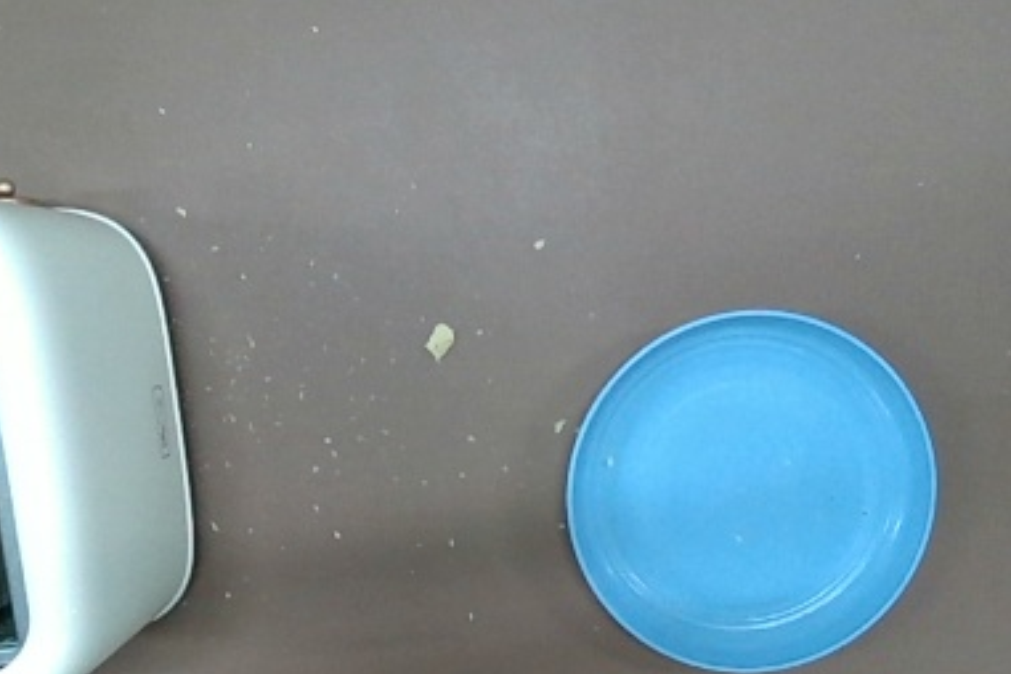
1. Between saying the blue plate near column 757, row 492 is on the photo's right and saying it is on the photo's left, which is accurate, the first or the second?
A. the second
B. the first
B. the first
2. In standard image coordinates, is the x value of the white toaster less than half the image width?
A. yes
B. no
A. yes
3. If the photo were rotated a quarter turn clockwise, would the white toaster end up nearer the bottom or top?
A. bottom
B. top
B. top
